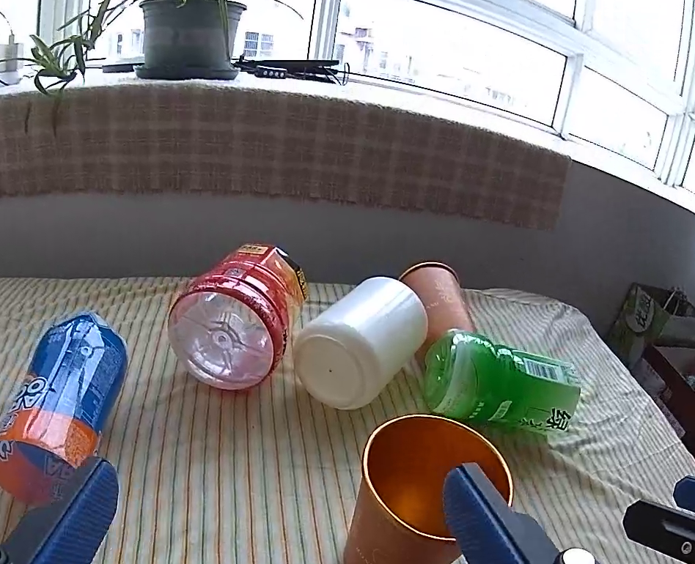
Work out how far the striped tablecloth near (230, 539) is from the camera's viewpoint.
Depth: 20.9 centimetres.

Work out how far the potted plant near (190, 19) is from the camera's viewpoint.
Depth: 48.7 centimetres.

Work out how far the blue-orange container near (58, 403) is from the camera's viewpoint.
Depth: 19.7 centimetres.

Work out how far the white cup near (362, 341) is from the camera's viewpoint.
Depth: 29.2 centimetres.

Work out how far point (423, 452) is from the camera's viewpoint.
Depth: 21.7 centimetres.

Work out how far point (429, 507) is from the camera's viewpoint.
Depth: 22.2 centimetres.

